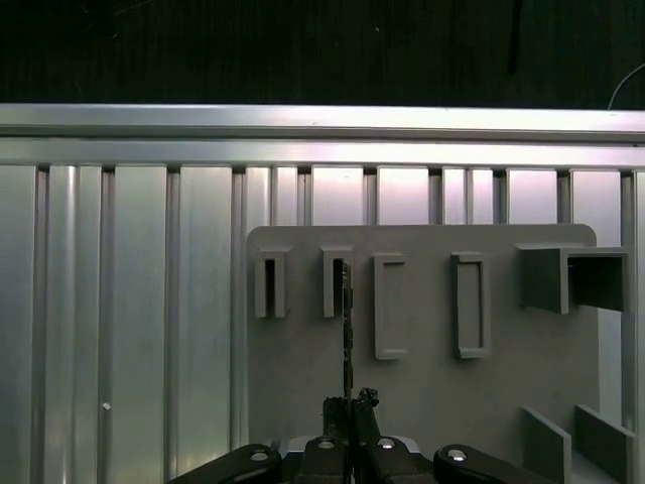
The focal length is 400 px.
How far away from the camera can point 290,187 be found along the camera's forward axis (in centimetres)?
24.1

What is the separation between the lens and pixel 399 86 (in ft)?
3.546

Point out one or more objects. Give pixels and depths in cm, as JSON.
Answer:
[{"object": "ribbed metal table", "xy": [142, 304], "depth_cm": 23.7}]

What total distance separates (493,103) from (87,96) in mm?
1106

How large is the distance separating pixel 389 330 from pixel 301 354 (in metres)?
0.053

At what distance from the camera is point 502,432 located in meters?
0.232

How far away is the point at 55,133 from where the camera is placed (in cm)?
24.2

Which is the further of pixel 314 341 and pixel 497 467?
pixel 314 341

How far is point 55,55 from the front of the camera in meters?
1.073

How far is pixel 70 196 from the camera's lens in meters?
0.239

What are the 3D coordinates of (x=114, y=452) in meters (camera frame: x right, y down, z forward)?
(-0.124, 0.123, 0.237)

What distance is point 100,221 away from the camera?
23.9 cm

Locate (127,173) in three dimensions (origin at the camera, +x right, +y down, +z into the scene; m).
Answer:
(-0.117, -0.044, 0.239)

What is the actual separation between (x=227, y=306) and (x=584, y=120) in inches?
9.65

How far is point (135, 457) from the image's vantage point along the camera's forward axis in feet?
0.777

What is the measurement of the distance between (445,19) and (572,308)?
3.631 feet

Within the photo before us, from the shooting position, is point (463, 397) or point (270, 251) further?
point (463, 397)

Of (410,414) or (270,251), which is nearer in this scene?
(270,251)
